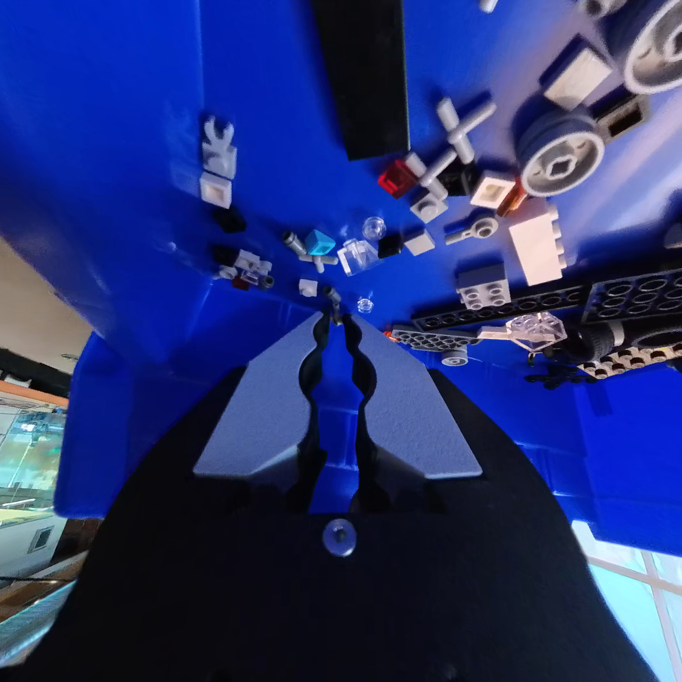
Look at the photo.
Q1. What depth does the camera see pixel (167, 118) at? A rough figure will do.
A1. 6 cm, roughly.

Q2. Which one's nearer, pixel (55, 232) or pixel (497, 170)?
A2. Pixel (55, 232), by the look of it.

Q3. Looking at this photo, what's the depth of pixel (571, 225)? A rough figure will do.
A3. 9 cm, roughly.

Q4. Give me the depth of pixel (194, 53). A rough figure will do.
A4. Maybe 6 cm.

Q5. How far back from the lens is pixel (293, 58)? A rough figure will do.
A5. It's 6 cm away.

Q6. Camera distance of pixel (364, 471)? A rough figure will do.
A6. 8 cm or so.

